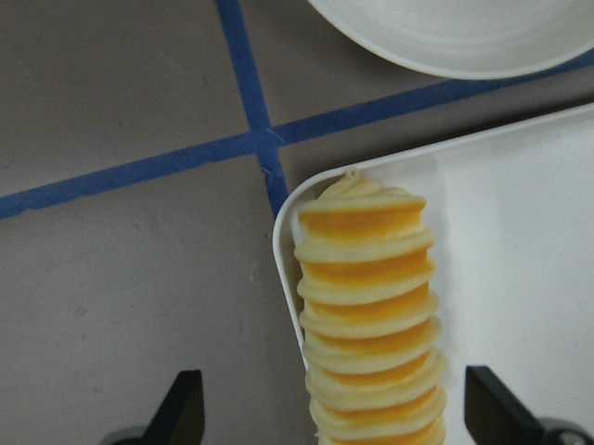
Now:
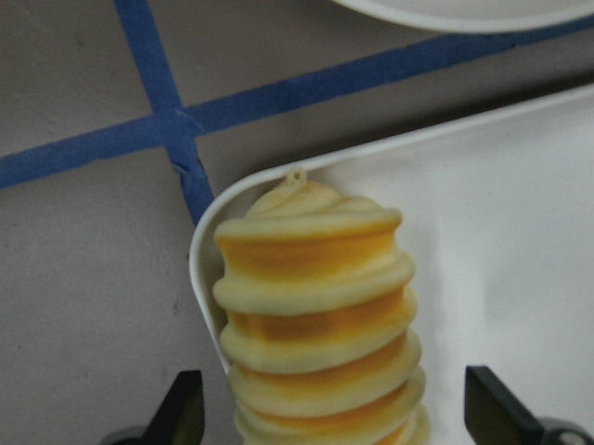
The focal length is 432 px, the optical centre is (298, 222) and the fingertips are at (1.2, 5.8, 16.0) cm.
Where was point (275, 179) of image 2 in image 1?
[337, 175]
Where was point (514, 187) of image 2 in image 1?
[502, 185]
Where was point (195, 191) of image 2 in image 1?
[275, 186]
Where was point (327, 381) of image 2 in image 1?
[377, 311]
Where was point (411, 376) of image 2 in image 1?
[433, 317]
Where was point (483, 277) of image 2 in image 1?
[481, 252]
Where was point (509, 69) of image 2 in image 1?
[496, 103]
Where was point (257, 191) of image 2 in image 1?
[321, 186]
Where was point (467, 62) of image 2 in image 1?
[467, 98]
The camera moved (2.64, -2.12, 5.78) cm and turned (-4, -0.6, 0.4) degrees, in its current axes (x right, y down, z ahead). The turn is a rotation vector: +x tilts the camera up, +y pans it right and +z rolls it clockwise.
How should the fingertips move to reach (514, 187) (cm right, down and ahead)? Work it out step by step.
Match in image 1: (502, 185)
Lens distortion: small
Corrected for the turn = (502, 185) rotated by (4, 0.6, -0.4) degrees = (509, 153)
Parallax in y = 153 - 187 = -34 px
Pixels from centre = 153 - 222 = -69 px
Depth = (focal length * move down - pixels from centre * move ahead) / parallax = (432 * (-2.12) - (-69) * 5.78) / (-34) = (-915.84 - (-398.82)) / (-34) = -517.02 / (-34) = 15.2 cm
Right of the camera = (x - centre x) * depth / focal length = (514 - 298) * 15.2 / 432 = 7.6 cm
Down from the camera = (y - centre y) * depth / focal length = (187 - 222) * 15.2 / 432 = -1.2 cm
From the fingertips = (right, down, depth) - fingertips = (7.6, -1.2, 15.2) - (1.2, 5.8, 16.0) = (6.4, -7.0, -0.8) cm
Between the fingers? no
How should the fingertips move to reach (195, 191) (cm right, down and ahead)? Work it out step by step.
Match in image 1: (275, 186)
Lens distortion: small
Corrected for the turn = (275, 186) rotated by (4, 0.6, -0.4) degrees = (279, 156)
Parallax in x = 279 - 195 = 84 px
Pixels from centre = 279 - 298 = -19 px
Depth = (focal length * move right - pixels from centre * move ahead) / parallax = (432 * 2.64 - (-19) * 5.78) / 84 = (1140.48 - (-109.82)) / 84 = 1250.3 / 84 = 14.9 cm
Right of the camera = (x - centre x) * depth / focal length = (195 - 298) * 14.9 / 432 = -3.6 cm
Down from the camera = (y - centre y) * depth / focal length = (191 - 222) * 14.9 / 432 = -1.1 cm
From the fingertips = (right, down, depth) - fingertips = (-3.6, -1.1, 14.9) - (1.2, 5.8, 16.0) = (-4.8, -6.9, -1.1) cm
Between the fingers? no
